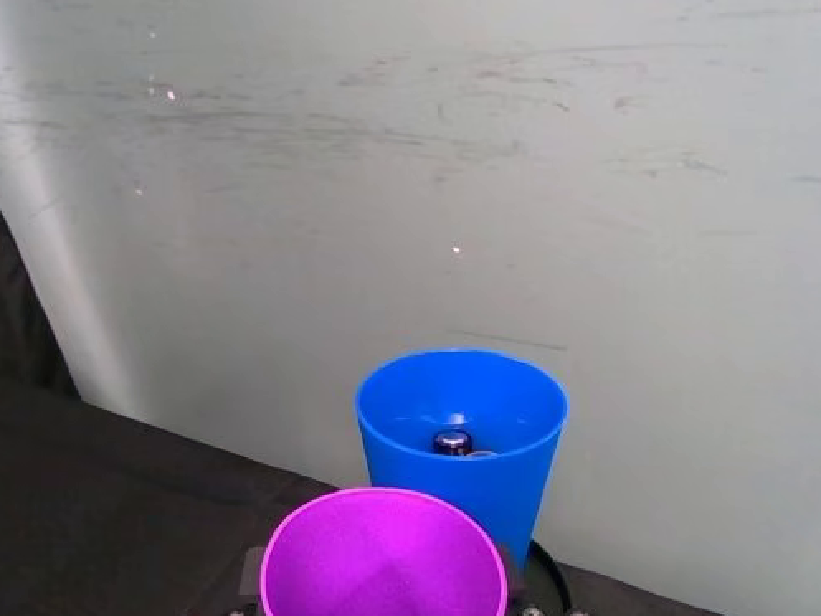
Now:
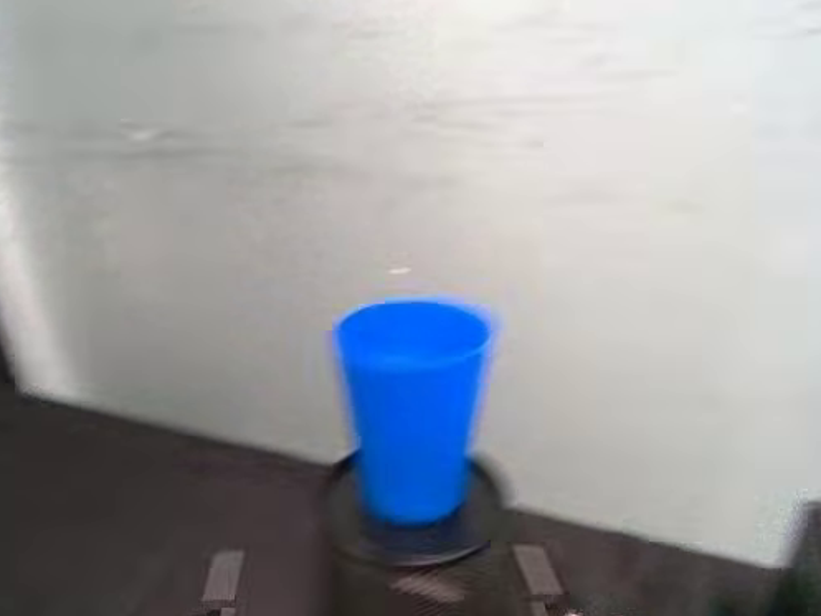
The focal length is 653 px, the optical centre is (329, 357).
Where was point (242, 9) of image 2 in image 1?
out of view
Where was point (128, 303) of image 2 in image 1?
[166, 277]
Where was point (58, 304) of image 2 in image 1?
[98, 276]
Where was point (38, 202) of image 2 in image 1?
[72, 169]
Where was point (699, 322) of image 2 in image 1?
out of view
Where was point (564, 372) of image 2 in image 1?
[649, 373]
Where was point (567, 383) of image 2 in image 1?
[653, 386]
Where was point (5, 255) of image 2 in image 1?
[43, 224]
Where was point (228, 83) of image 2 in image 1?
[264, 35]
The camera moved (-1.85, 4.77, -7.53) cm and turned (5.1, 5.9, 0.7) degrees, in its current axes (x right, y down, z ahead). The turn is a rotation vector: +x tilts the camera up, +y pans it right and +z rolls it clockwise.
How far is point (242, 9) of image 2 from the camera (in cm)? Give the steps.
Same point in image 1: out of view, so can't triangulate
Depth ≈ 64.4 cm
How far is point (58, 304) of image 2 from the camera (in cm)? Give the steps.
Same point in image 1: (98, 276)
Lens distortion: small
Without the rotation = (98, 276) rotated by (-5.1, -5.9, -0.7) degrees = (20, 336)
Parallax in x = 20 - 58 = -38 px
Pixels from centre = 20 - 329 = -309 px
Depth = (focal length · move right - pixels from centre · move ahead) / parallax = (653 · (-1.85) - (-309) · (-7.53)) / (-38) = (-1208.05 - 2326.77) / (-38) = -3534.82 / (-38) = 93.0 cm
